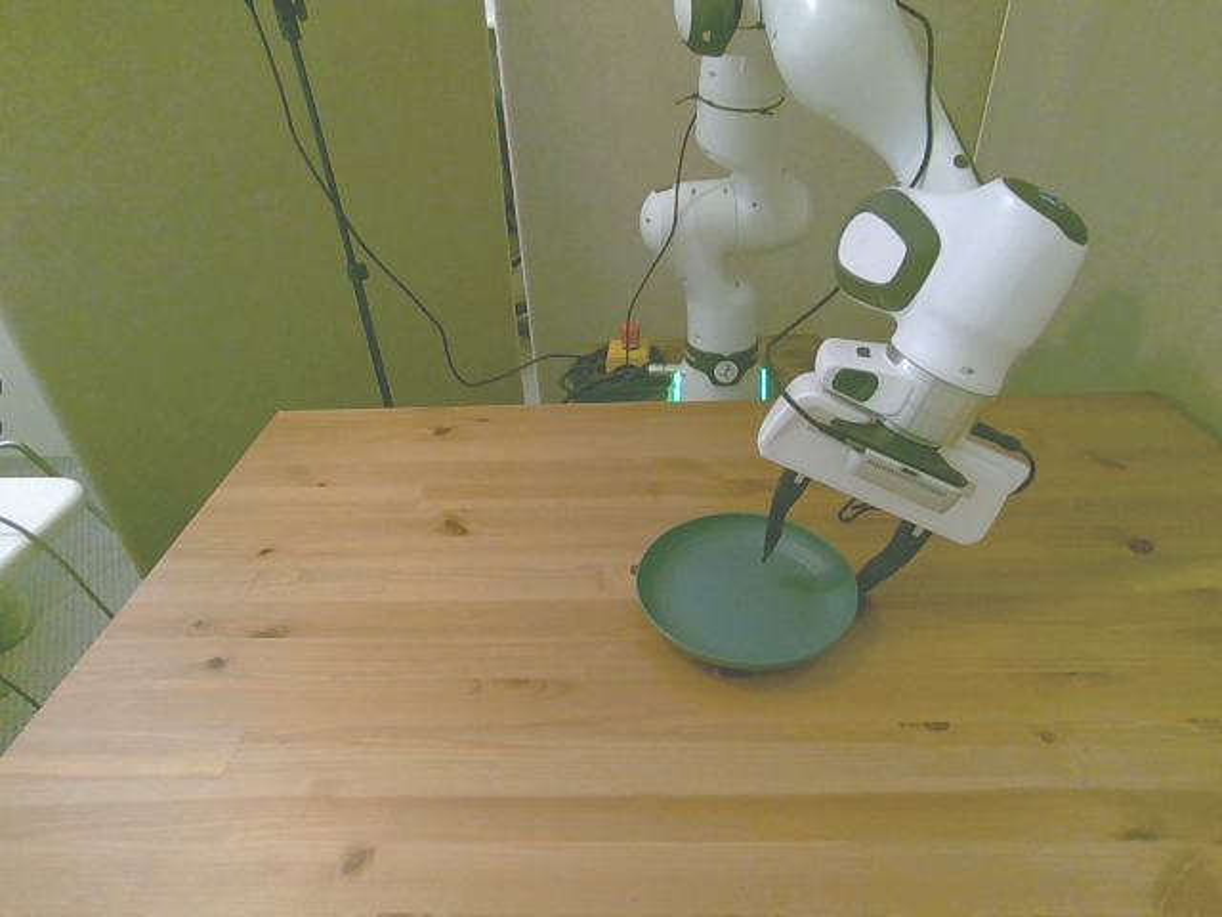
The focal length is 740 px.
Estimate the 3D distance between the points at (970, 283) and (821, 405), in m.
0.133
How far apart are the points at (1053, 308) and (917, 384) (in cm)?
9.6
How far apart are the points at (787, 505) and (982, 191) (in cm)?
27.5
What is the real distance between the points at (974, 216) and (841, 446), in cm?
18.8
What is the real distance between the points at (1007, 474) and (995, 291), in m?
0.153
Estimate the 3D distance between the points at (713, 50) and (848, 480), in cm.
50.1
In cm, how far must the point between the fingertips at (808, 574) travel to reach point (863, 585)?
4.8
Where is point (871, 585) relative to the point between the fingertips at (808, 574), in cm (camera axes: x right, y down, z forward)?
4.9, 0.6, -2.4
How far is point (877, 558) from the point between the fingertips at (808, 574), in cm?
6.3
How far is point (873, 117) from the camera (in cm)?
66.5
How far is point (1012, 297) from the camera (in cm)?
48.5
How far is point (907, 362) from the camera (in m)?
0.535
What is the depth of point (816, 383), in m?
0.557
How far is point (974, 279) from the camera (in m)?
0.494
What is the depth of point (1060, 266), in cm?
47.6
